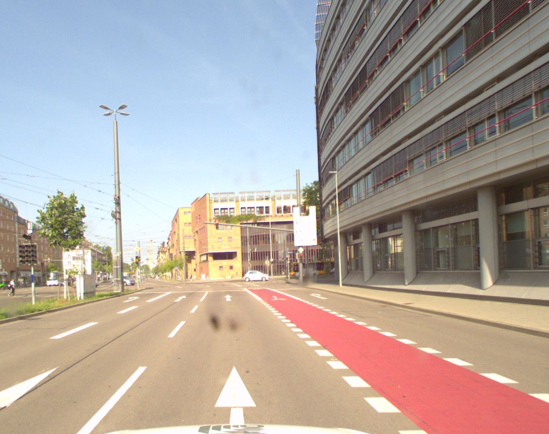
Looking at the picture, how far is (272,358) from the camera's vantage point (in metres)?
7.00

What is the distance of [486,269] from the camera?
16.4 m

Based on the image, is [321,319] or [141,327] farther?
[321,319]

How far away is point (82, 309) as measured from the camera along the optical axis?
16.2 meters

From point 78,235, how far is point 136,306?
6.00m

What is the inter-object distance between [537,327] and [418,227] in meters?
13.0

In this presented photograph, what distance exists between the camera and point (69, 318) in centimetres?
1294

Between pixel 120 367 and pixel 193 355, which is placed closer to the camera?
pixel 120 367

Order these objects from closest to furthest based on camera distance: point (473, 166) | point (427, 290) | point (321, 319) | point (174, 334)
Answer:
1. point (174, 334)
2. point (321, 319)
3. point (473, 166)
4. point (427, 290)

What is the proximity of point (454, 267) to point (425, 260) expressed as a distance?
8.47 feet

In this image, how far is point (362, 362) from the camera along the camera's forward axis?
6.67 meters

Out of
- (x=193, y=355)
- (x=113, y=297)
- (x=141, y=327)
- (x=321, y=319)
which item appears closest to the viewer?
(x=193, y=355)

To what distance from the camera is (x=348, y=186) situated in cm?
3055

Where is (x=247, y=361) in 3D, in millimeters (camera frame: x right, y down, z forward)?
(-478, 2424, 6624)

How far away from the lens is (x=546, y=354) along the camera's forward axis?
7.49m

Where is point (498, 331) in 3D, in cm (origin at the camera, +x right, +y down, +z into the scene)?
(531, 276, 1016)

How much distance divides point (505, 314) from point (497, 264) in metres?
4.69

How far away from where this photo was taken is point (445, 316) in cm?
1332

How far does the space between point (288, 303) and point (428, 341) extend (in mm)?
10515

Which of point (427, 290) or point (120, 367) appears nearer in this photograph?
point (120, 367)

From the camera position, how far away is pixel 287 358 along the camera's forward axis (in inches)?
271

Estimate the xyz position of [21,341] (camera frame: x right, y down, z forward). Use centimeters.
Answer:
(-575, 277, 825)

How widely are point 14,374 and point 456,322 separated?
11.1 metres
